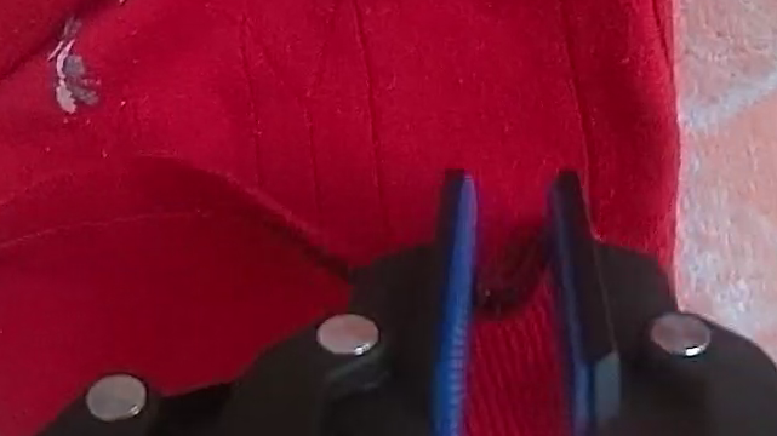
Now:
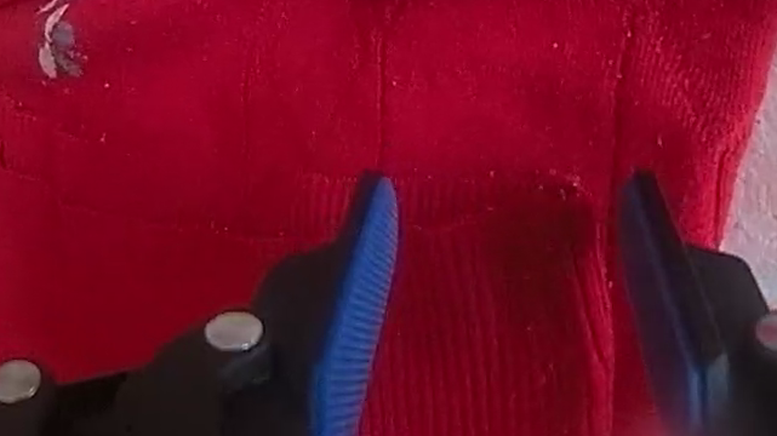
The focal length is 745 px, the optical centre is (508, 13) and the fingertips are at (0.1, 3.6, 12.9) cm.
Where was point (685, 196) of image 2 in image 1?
[629, 29]
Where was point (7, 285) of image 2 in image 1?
[68, 321]
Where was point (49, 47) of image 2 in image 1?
[64, 84]
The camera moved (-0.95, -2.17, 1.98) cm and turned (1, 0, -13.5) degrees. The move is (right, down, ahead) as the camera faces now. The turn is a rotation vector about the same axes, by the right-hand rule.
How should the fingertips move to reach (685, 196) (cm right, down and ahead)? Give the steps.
Match in image 1: (629, 29)
Lens distortion: small
Without the rotation = (629, 29) rotated by (-1, 0, 13.5) degrees = (620, 70)
Disparity in y = 70 - 196 = -126 px
Pixels from centre = 70 - 13 = 57 px
Depth = (focal length * move down - pixels from centre * move ahead) / disparity = (745 * (-2.17) - 57 * 1.98) / (-126) = (-1616.65 - 112.86) / (-126) = -1729.51 / (-126) = 13.7 cm
Right of the camera ≈ 3.4 cm
Down from the camera ≈ 3.5 cm
Offset = (right, down, depth) - fingertips = (3.4, 3.5, 13.7) - (0.1, 3.6, 12.9) = (3.3, -0.1, 0.8) cm
Between the fingers? maybe
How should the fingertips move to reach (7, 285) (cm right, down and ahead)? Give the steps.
Match in image 1: (68, 321)
Lens distortion: too large to triangulate
Depth by eye ≈ 22.1 cm
Right of the camera ≈ -18.9 cm
Down from the camera ≈ 10.3 cm
Offset = (right, down, depth) - fingertips = (-18.9, 10.3, 22.1) - (0.1, 3.6, 12.9) = (-19.0, 6.7, 9.2) cm
Between the fingers? no
